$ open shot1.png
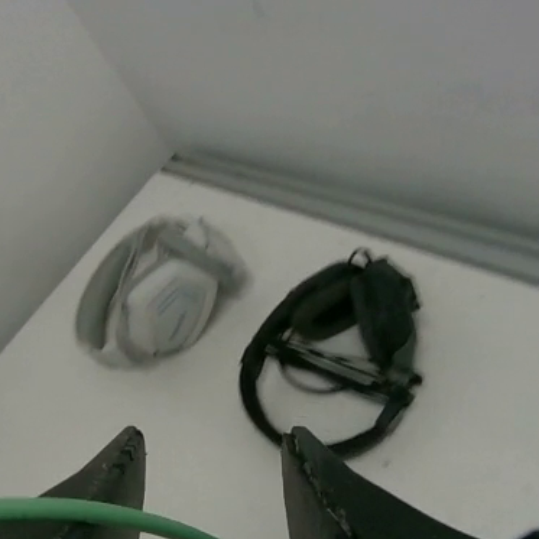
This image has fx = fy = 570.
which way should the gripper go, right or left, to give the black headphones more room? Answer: Left
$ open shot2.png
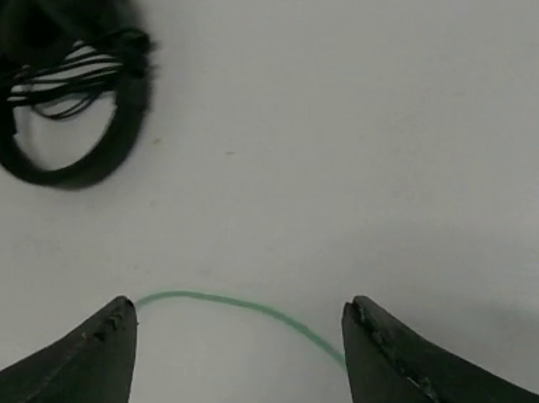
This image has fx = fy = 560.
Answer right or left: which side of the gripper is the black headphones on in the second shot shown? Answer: Left
